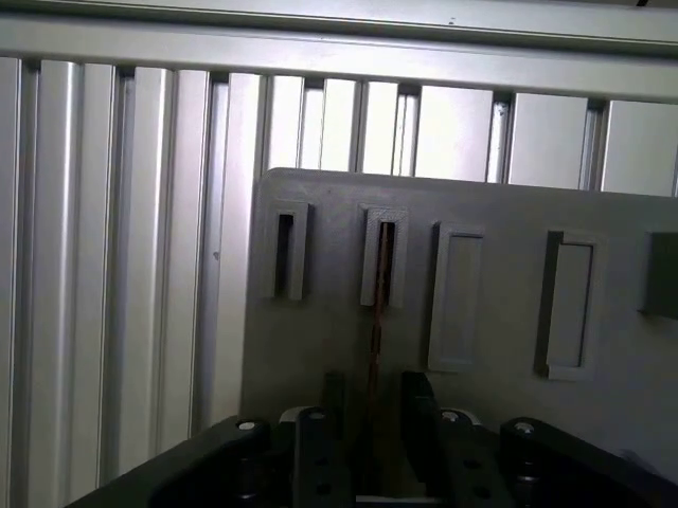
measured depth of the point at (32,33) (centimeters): 17
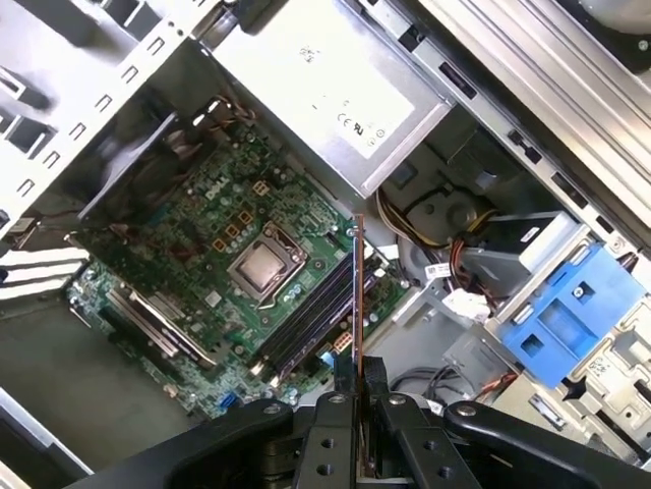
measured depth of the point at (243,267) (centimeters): 38
